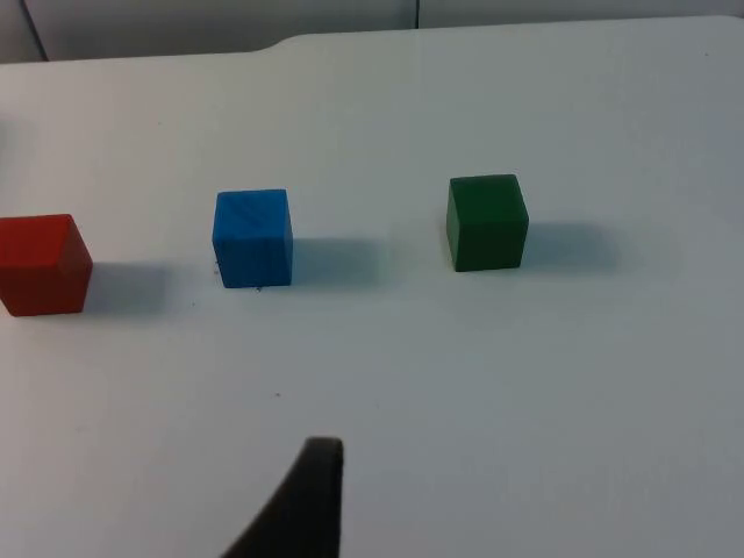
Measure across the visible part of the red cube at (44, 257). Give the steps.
True span ≈ 6.9 cm
Endpoints: (42, 215), (48, 314)
Span in the image = √((48 − 42)² + (314 − 215)²) = 99 px
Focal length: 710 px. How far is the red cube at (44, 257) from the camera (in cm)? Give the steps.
Depth = focal length × true span / span in the image = 710 × 6.9 / 99 = 49.5 cm
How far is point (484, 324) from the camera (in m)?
0.491
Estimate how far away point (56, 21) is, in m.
0.753
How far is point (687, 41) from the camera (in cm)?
72.1
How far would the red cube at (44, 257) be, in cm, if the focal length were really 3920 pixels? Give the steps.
Depth = focal length × true span / span in the image = 3920 × 6.9 / 99 = 273.2 cm
